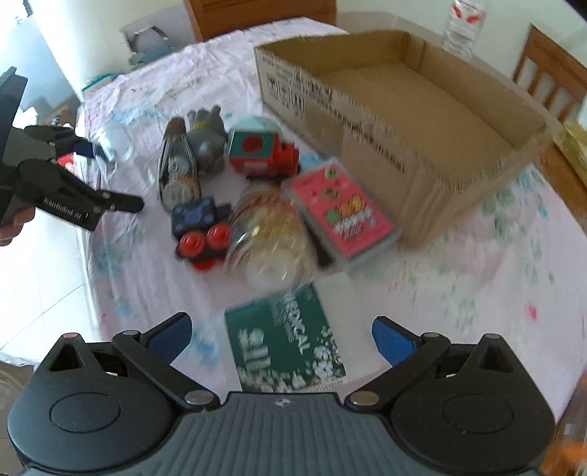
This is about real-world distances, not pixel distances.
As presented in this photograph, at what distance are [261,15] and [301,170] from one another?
0.569m

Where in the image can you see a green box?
[285,343]

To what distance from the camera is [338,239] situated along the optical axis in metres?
0.195

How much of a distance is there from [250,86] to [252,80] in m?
0.017

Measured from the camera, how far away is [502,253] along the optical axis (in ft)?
0.672

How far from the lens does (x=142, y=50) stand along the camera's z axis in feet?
3.958

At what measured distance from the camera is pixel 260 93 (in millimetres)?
317

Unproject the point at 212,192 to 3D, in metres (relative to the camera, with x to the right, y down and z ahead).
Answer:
(-0.073, -0.042, 0.245)

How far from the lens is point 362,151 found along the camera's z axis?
196 mm

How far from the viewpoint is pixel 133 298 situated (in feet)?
0.642

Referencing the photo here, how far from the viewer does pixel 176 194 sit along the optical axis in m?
0.217

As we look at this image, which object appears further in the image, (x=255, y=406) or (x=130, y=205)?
(x=130, y=205)

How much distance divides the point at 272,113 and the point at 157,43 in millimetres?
1598

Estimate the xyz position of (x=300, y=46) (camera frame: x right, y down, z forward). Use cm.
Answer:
(1.0, -22.3, 26.9)

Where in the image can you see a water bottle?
[462,21]

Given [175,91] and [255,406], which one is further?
[175,91]

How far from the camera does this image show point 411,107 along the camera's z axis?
285 millimetres

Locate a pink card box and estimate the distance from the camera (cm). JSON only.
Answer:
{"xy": [344, 208], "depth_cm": 20.7}

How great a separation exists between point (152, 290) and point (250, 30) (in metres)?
0.537

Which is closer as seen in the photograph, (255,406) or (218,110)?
(255,406)
